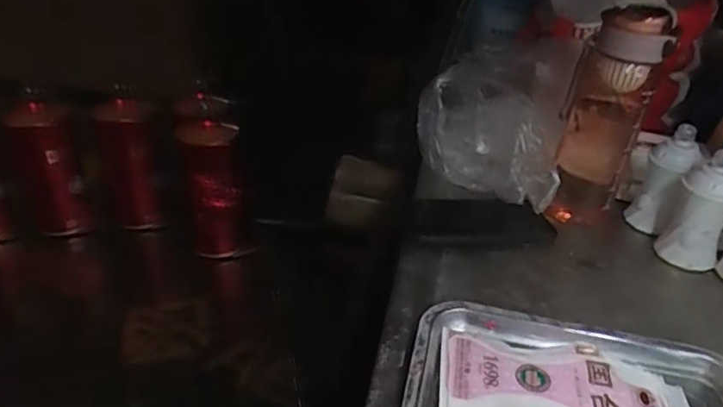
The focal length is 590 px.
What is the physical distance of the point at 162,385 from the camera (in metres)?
0.621

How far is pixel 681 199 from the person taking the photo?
600mm

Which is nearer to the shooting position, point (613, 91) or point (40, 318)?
point (613, 91)

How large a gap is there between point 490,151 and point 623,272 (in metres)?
0.193

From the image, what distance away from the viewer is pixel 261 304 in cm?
72.6

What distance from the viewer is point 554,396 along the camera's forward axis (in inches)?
17.44

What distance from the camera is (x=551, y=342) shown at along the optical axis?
0.481m

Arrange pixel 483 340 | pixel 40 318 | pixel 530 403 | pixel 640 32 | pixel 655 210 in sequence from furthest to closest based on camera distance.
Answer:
pixel 40 318
pixel 655 210
pixel 640 32
pixel 483 340
pixel 530 403

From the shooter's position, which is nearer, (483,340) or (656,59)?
(483,340)

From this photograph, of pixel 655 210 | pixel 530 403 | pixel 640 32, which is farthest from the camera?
pixel 655 210

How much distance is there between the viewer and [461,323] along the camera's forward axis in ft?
1.615

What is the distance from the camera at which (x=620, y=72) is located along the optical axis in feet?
1.964

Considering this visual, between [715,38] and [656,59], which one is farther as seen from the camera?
[715,38]

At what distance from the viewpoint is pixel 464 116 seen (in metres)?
0.693

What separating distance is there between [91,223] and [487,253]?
595mm

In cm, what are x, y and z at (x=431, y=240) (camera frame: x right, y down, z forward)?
(7.1, 3.8, 60.0)

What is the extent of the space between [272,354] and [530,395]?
1.024ft

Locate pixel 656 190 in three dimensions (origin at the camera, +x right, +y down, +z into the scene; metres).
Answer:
(0.326, -0.014, 0.649)

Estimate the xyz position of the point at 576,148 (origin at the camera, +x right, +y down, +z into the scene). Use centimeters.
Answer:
(23.5, -6.0, 64.0)

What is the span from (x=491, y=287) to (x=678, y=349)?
174 millimetres

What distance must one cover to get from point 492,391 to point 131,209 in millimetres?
685

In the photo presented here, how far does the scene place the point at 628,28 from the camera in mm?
578

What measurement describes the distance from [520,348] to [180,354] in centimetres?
38.7
